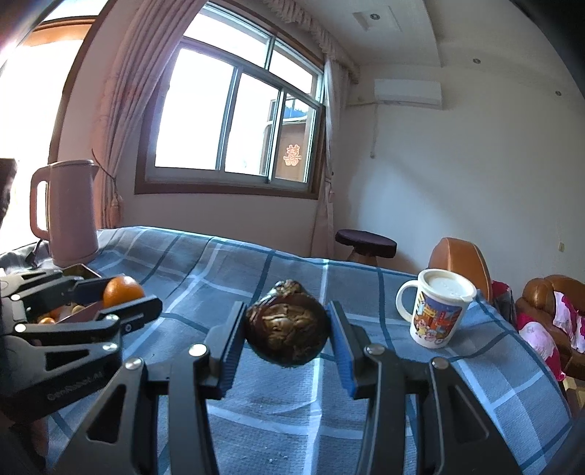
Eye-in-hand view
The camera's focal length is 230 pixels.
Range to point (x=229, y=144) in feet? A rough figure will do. Approx. 5 ft.
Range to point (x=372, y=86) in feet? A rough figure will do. Approx. 7 ft.
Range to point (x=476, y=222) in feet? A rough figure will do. Approx. 5 ft.
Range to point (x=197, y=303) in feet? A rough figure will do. Approx. 1 ft.
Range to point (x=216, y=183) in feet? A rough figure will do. Approx. 5 ft.
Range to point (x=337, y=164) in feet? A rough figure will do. Approx. 8 ft.
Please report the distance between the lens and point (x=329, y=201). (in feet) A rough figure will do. Approx. 8 ft.
